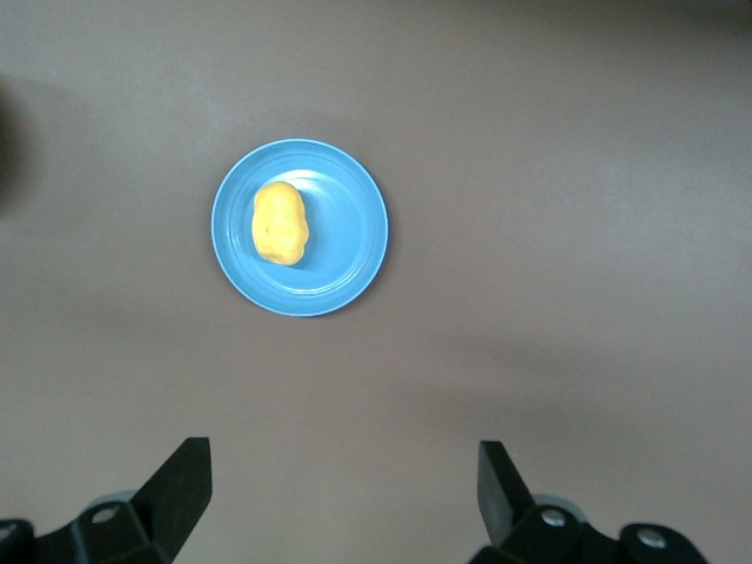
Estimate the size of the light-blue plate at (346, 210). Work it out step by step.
Physical span ≈ 19.9 cm
Edge pixels: (299, 139), (299, 315)
Apparent span = 315 − 139 = 176 px
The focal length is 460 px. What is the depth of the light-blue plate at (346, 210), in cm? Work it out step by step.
Depth = focal length × physical span ÷ apparent span = 460 × 19.9 ÷ 176 = 52.0 cm
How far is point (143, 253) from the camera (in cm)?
53.7
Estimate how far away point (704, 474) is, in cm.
57.9
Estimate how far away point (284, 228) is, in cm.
48.0
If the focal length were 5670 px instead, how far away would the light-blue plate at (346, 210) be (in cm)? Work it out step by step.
Depth = focal length × physical span ÷ apparent span = 5670 × 19.9 ÷ 176 = 641.1 cm
